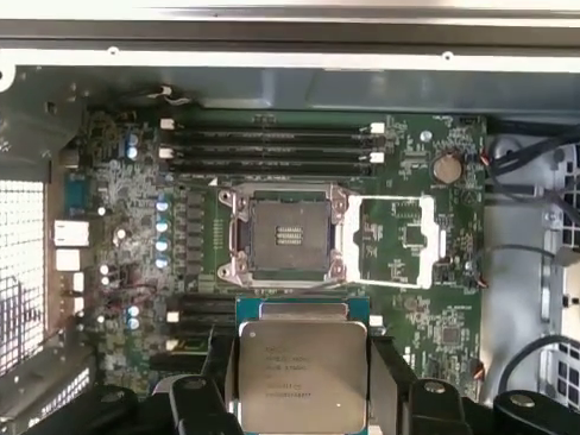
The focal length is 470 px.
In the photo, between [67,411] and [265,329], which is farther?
[265,329]

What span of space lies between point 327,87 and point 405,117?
95 millimetres

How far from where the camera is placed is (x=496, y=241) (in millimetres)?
372

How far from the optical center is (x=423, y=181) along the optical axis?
13.80 inches

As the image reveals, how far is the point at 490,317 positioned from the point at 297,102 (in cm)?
22.4

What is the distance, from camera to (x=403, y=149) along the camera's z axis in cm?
34.8

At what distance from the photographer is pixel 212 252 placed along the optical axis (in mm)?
344

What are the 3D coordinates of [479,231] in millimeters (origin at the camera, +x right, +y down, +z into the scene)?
(140, 10, 355)

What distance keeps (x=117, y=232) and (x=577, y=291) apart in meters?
0.296

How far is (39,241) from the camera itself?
297 millimetres

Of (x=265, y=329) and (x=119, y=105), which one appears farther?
(x=119, y=105)

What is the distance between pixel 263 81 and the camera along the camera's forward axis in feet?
0.880

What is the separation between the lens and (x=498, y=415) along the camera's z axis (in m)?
0.112

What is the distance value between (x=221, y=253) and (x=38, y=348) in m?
0.136

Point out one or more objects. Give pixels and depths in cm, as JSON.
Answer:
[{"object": "cpu", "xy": [303, 379], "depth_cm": 15.7}]

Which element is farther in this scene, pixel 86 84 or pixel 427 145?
pixel 427 145

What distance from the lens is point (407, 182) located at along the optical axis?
1.148 ft

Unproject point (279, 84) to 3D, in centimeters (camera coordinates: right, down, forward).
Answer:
(-0.6, -7.7, 27.1)
